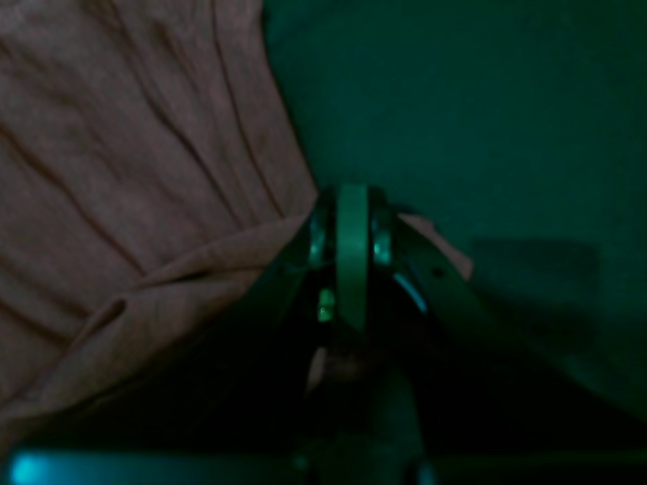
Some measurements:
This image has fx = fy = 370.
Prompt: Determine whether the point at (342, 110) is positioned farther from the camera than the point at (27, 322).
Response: Nope.

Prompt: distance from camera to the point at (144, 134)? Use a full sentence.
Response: Seen from the camera, the point at (144, 134) lies at a depth of 0.153 metres.

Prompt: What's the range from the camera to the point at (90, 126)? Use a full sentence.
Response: By my estimate, the point at (90, 126) is 0.157 metres from the camera.

